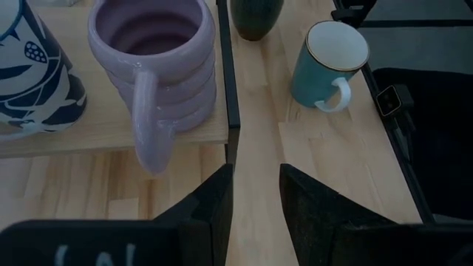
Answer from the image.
<question>What two moves in the plane perpendicular to the gripper's axis would put the TCP in line with the purple ridged mug located at (160, 63)?
a: left by 5.9 cm, then up by 4.7 cm b: right by 5.9 cm, then down by 4.7 cm c: left by 5.9 cm, then down by 4.7 cm d: right by 5.9 cm, then up by 4.7 cm</question>
<answer>a: left by 5.9 cm, then up by 4.7 cm</answer>
<question>From this vantage point, how far off is the purple ridged mug located at (160, 63)?
a: 15.0 cm b: 29.8 cm</question>
<answer>a: 15.0 cm</answer>
